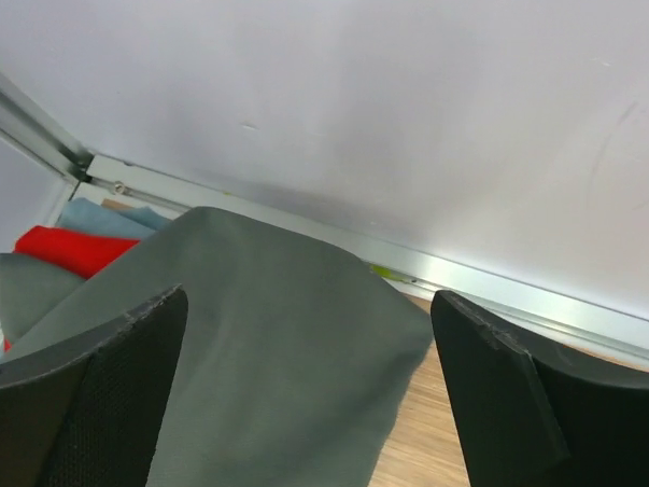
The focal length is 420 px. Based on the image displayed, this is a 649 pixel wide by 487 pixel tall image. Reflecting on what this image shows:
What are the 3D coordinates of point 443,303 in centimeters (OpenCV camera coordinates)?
(3.9, 2.0, 13.9)

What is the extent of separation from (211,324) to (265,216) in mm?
147

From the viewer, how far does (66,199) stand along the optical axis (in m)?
0.401

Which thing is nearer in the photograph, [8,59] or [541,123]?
[541,123]

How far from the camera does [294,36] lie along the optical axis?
6.39 inches

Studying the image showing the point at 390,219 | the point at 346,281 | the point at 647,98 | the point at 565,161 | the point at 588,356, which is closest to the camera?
the point at 588,356

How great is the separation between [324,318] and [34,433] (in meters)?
0.191

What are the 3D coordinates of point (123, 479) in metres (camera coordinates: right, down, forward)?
(-0.048, 0.056, 0.099)

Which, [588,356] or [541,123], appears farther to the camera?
[541,123]

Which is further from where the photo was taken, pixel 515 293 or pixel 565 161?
pixel 515 293

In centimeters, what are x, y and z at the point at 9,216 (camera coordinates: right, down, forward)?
(-27.2, -2.4, 35.9)

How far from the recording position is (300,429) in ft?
0.742

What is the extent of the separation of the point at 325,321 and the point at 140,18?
7.07 inches

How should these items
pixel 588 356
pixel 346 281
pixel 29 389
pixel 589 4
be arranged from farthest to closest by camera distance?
pixel 346 281 → pixel 589 4 → pixel 588 356 → pixel 29 389

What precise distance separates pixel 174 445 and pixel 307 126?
17.2 centimetres

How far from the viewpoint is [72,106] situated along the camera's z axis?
30.3 centimetres

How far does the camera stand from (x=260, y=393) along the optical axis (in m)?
0.225

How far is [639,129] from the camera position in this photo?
147mm

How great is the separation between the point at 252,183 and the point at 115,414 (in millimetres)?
251

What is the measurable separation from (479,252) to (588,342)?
0.104 m

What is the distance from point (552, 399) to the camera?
0.250 ft

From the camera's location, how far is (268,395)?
8.91 inches

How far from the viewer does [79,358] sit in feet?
0.279
